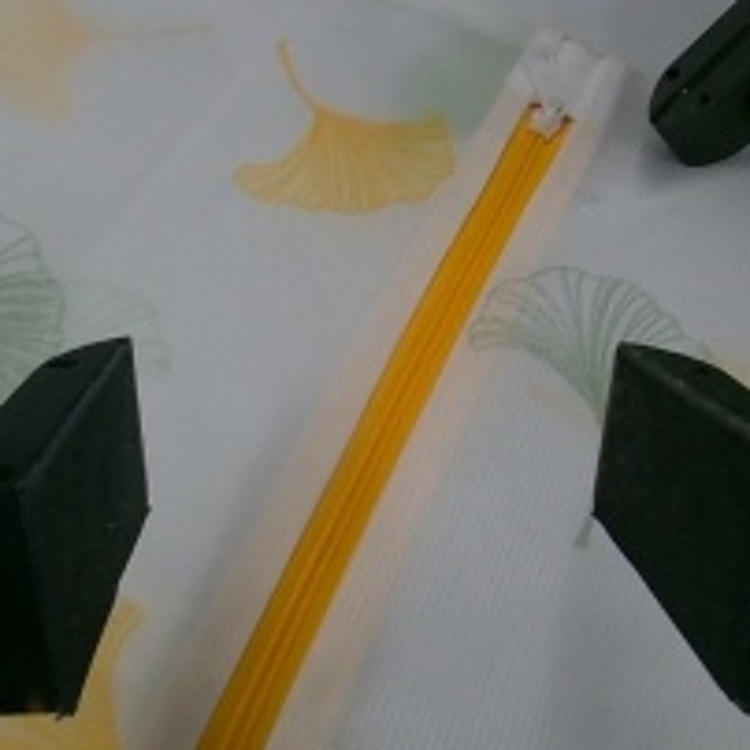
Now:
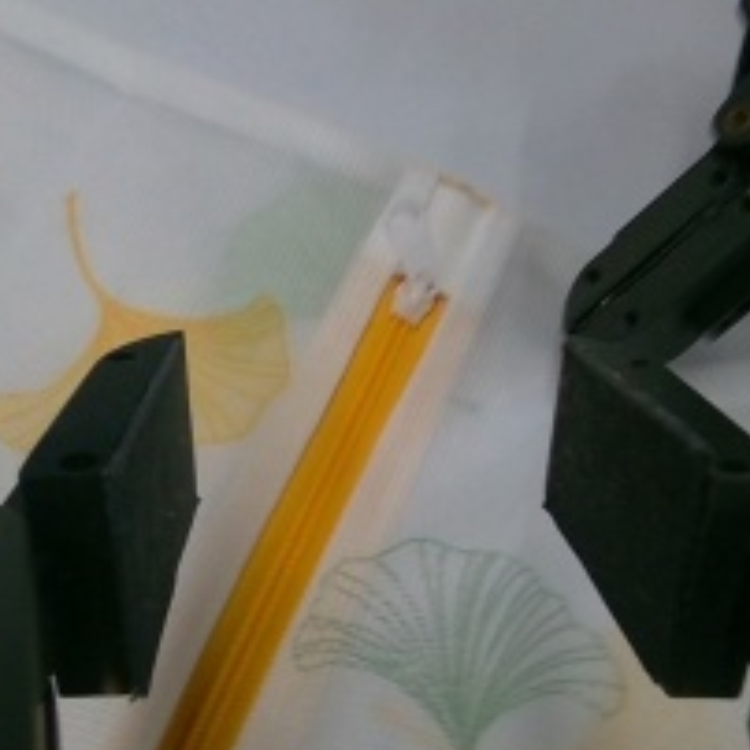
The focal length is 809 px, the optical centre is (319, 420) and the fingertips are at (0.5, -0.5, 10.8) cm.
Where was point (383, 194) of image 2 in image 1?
[521, 48]
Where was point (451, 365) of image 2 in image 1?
[578, 166]
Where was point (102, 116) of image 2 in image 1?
out of view
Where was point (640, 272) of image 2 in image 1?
[712, 66]
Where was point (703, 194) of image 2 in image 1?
out of view
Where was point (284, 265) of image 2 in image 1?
[447, 92]
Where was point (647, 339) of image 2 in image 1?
[715, 120]
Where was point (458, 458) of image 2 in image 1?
[586, 225]
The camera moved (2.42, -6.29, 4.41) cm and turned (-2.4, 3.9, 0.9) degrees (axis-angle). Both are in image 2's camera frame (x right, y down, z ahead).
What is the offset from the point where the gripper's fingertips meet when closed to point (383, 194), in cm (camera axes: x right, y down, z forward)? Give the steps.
Same point in image 1: (521, 48)
Lens distortion: small
With the camera's turn undone = (521, 48) rotated by (2.4, -3.9, -0.9) degrees = (461, 9)
Parallax in y = 9 − 194 = -185 px
Pixels from centre = 9 − 420 = -411 px
Depth = (focal length × move down − pixels from centre × move ahead) ÷ parallax = (809 × (-6.29) − (-411) × 4.41) ÷ (-185) = (-5088.61 − (-1812.51)) ÷ (-185) = -3276.1 ÷ (-185) = 17.7 cm
Right of the camera = (x − centre x) × depth ÷ focal length = (383 − 319) × 17.7 ÷ 809 = 1.4 cm
Down from the camera = (y − centre y) × depth ÷ focal length = (194 − 420) × 17.7 ÷ 809 = -4.9 cm
From the fingertips = (right, down, depth) − fingertips = (1.4, -4.9, 17.7) − (0.5, -0.5, 10.8) = (0.9, -4.4, 6.9) cm
If I closed now, would that point be between the fingertips? no
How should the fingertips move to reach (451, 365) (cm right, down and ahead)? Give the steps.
Same point in image 1: (578, 166)
Lens distortion: small
With the camera's turn undone = (578, 166) rotated by (2.4, -3.9, -0.9) degrees = (517, 130)
Parallax in y = 130 − 365 = -235 px
Pixels from centre = 130 − 420 = -290 px
Depth = (focal length × move down − pixels from centre × move ahead) ÷ parallax = (809 × (-6.29) − (-290) × 4.41) ÷ (-235) = (-5088.61 − (-1278.9)) ÷ (-235) = -3809.71 ÷ (-235) = 16.2 cm
Right of the camera = (x − centre x) × depth ÷ focal length = (451 − 319) × 16.2 ÷ 809 = 2.6 cm
Down from the camera = (y − centre y) × depth ÷ focal length = (365 − 420) × 16.2 ÷ 809 = -1.1 cm
From the fingertips = (right, down, depth) − fingertips = (2.6, -1.1, 16.2) − (0.5, -0.5, 10.8) = (2.1, -0.6, 5.4) cm
If I closed now, would that point be between the fingertips? no
